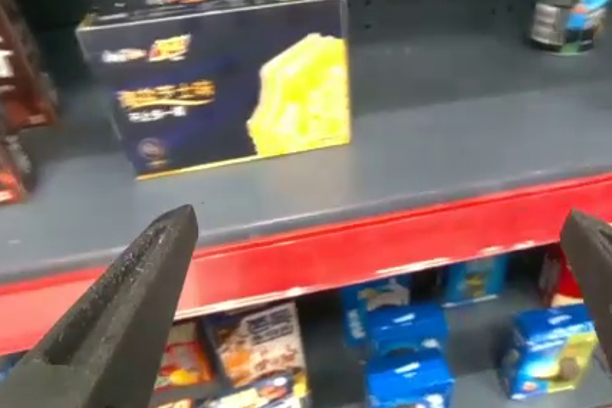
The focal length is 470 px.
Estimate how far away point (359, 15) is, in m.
0.500
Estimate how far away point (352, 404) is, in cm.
63.3
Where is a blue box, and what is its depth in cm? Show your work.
Position in the image: (220, 79)
Edge pixels: (111, 98), (349, 65)
Span in pixels = sqrt((349 - 111)^2 + (98 - 65)^2) = 240 px
Actual span: about 15.0 cm
Depth = focal length * actual span / span in pixels = 470 * 15.0 / 240 = 29.4 cm
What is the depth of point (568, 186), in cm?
31.1
